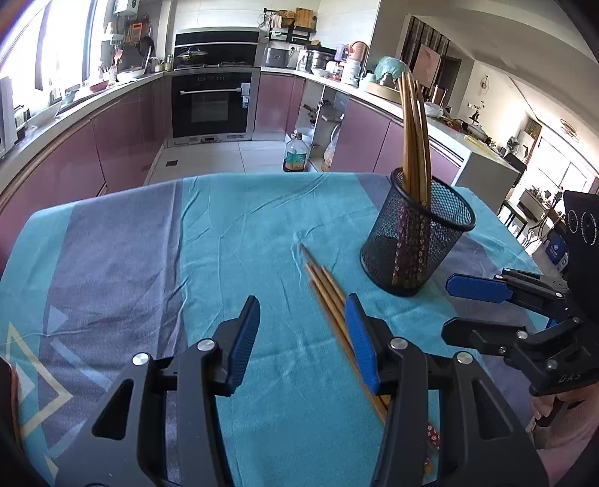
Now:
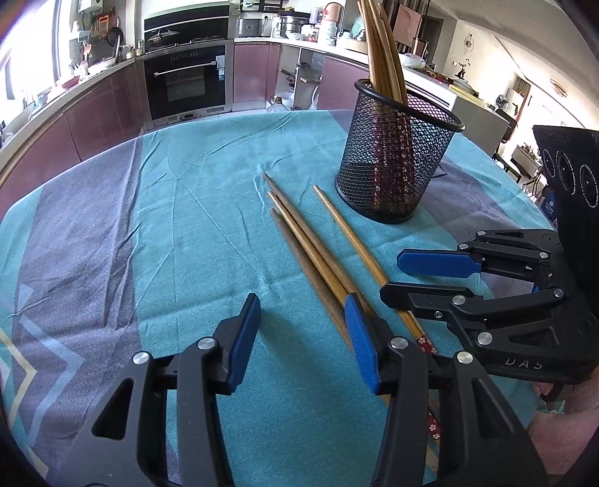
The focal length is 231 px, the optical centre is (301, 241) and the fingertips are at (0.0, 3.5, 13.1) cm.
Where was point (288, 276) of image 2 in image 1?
[321, 340]
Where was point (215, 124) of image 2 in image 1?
[252, 180]
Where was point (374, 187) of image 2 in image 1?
[393, 267]
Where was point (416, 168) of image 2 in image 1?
[430, 251]
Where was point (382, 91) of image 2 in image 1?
[411, 187]
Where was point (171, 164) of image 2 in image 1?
[213, 219]
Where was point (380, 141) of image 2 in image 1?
[404, 229]
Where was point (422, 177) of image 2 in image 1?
[434, 256]
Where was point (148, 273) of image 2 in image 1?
[200, 327]
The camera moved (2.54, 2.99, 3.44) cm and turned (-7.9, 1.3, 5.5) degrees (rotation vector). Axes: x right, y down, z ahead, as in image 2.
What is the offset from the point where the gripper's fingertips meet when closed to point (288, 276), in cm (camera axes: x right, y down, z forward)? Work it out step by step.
Match in image 1: (321, 340)
Lens distortion: too large to triangulate
Depth ≈ 13.9 cm
Right of the camera = (x − centre x) × depth / focal length = (288 − 301) × 13.9 / 231 = -0.8 cm
Down from the camera = (y − centre y) × depth / focal length = (276 − 241) × 13.9 / 231 = 2.1 cm
Offset = (right, down, depth) − fingertips = (-0.8, 2.1, 13.9) − (0.0, 3.5, 13.1) = (-0.8, -1.4, 0.8) cm
Between the fingers? maybe
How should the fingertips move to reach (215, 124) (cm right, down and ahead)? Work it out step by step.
Match in image 1: (252, 180)
Lens distortion: too large to triangulate
Depth ≈ 23.9 cm
Right of the camera ≈ -10.3 cm
Down from the camera ≈ -14.1 cm
Offset = (right, down, depth) − fingertips = (-10.3, -14.1, 23.9) − (0.0, 3.5, 13.1) = (-10.3, -17.6, 10.8) cm
Between the fingers? no
